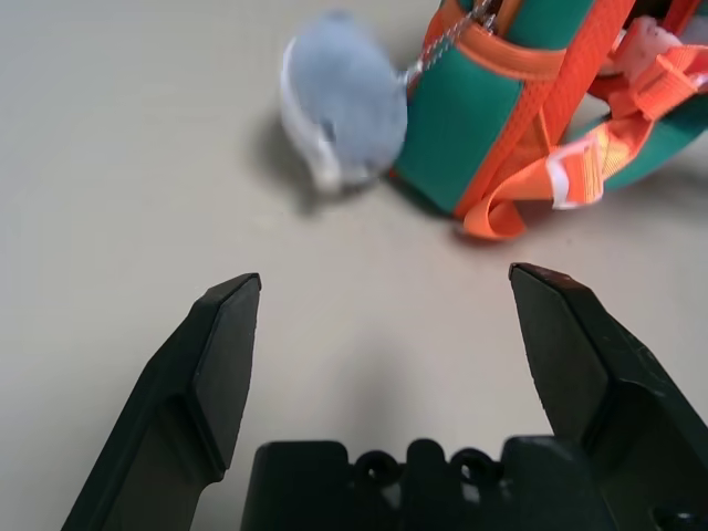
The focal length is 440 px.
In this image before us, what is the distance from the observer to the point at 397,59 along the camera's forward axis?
0.396 m

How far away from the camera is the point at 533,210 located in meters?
0.316

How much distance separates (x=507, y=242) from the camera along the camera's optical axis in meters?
0.287

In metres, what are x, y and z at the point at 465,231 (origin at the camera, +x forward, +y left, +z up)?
(0.284, -0.071, 0.023)

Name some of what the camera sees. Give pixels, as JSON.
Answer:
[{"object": "charm", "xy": [344, 104]}]

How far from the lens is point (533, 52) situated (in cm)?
21.3

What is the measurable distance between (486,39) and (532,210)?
138 millimetres

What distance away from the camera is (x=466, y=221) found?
27.1 cm

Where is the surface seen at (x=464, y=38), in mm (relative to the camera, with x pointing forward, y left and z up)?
(223, -56, 117)

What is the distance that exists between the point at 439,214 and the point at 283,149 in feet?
0.362

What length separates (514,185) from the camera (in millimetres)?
253

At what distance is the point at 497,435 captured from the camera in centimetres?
19.8

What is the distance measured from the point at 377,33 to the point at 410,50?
0.040 m

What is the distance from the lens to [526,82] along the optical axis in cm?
22.1
